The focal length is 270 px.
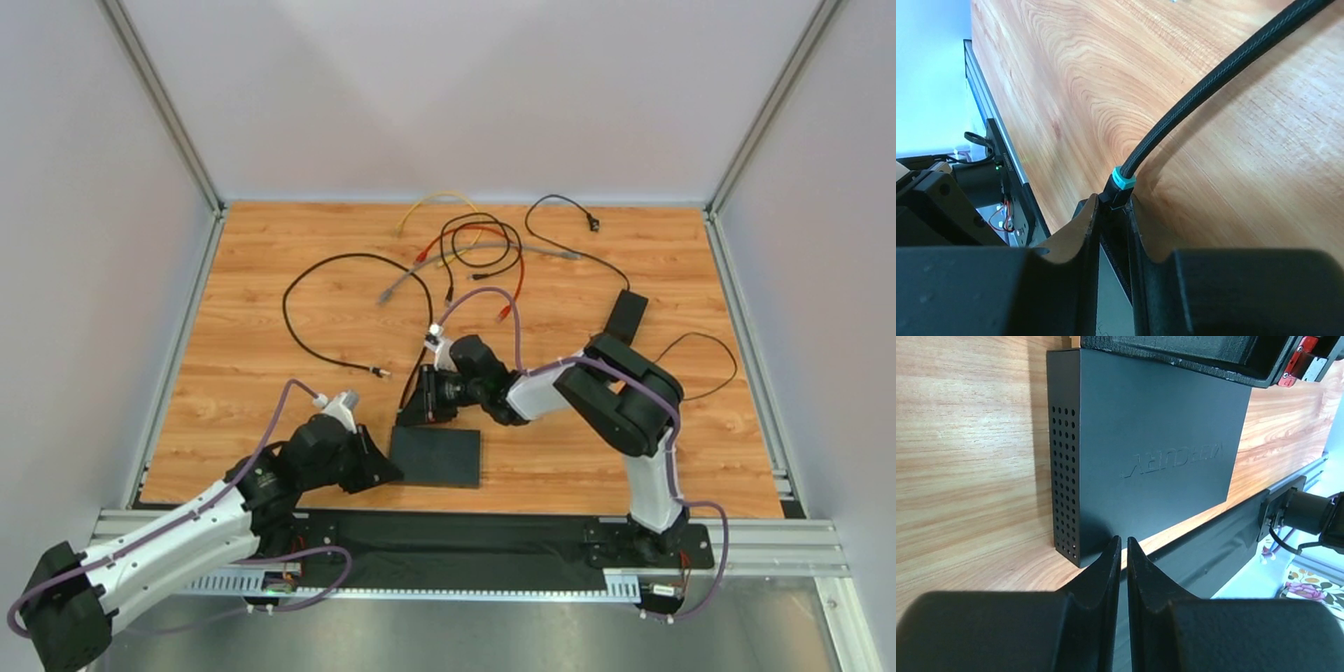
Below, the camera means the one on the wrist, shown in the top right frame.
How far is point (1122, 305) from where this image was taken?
137 millimetres

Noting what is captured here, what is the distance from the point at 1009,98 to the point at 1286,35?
313mm

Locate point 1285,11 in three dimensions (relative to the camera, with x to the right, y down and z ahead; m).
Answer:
(0.046, -0.042, 0.072)

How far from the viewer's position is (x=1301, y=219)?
82 millimetres

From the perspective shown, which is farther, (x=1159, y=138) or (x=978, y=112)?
(x=978, y=112)

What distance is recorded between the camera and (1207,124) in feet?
0.343

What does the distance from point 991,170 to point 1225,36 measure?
331mm

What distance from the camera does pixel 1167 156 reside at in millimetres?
125

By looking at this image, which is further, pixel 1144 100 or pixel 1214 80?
pixel 1144 100

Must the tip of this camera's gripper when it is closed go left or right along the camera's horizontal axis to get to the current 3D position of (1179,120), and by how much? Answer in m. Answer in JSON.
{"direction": "right", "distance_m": 0.025}

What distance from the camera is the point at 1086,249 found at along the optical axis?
80 mm

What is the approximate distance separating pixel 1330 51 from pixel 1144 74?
0.243 feet

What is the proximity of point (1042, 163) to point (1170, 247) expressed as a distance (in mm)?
211

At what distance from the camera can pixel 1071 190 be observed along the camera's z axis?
0.222m

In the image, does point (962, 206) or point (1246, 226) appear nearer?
point (1246, 226)

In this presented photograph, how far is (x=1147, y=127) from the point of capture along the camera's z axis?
0.133 metres

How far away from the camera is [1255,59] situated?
0.085m

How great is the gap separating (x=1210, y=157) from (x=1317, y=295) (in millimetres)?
78

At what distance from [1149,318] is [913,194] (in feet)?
0.544

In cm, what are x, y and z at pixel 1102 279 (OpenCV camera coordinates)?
(-0.8, 6.1, 14.6)

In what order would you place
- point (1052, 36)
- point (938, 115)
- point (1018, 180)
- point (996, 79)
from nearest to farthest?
point (1052, 36), point (1018, 180), point (996, 79), point (938, 115)

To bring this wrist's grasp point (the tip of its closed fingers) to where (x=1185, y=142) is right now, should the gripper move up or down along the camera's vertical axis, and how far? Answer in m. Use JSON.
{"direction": "up", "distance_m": 0.031}

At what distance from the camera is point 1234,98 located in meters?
0.093

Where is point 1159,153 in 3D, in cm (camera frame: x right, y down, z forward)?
(2.0, -0.7, 12.9)

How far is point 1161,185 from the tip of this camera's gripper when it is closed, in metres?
0.030

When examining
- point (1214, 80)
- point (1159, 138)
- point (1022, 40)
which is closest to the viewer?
point (1214, 80)

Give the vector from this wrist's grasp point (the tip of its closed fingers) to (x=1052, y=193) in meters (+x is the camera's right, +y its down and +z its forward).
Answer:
(-0.061, 0.005, 0.112)
